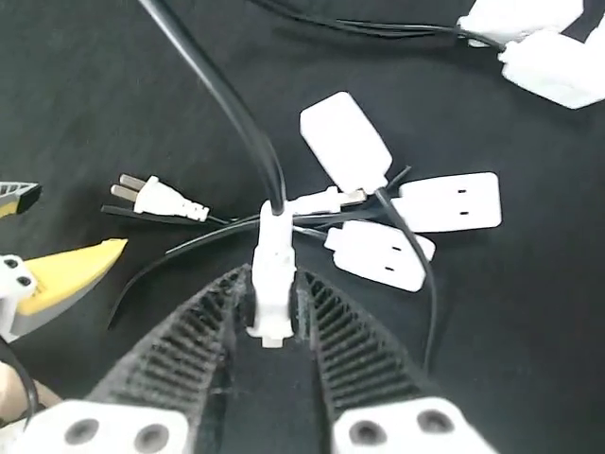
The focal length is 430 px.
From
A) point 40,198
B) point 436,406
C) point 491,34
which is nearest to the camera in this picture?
point 436,406

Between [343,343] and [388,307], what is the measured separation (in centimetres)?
16.8

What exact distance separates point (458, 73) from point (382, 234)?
0.10m

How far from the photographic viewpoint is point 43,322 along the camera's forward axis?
190mm

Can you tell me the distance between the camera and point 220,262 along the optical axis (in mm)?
258

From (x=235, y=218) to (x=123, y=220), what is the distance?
0.07 m

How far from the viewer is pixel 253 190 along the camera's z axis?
25.5 cm

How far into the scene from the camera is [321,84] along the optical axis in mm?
249

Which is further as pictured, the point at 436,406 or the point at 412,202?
the point at 412,202

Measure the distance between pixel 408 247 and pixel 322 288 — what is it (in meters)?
0.13

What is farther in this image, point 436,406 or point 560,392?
point 560,392

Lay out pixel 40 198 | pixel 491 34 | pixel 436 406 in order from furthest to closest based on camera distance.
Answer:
pixel 40 198
pixel 491 34
pixel 436 406

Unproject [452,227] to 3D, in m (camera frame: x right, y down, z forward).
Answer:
(0.085, 0.004, 0.235)

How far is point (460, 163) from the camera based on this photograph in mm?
251

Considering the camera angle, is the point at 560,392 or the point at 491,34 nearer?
the point at 491,34

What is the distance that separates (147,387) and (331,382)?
0.04 meters

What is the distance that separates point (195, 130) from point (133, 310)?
11.5 centimetres

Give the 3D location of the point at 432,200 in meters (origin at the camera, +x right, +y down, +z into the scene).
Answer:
(0.075, -0.011, 0.238)

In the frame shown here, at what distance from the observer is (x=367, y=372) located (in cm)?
9.0

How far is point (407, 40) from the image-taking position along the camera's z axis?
9.71 inches

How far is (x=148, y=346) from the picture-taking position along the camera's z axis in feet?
0.31

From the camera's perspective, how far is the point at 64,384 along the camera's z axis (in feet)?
0.87

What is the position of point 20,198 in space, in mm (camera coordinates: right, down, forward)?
(-145, -12, 226)
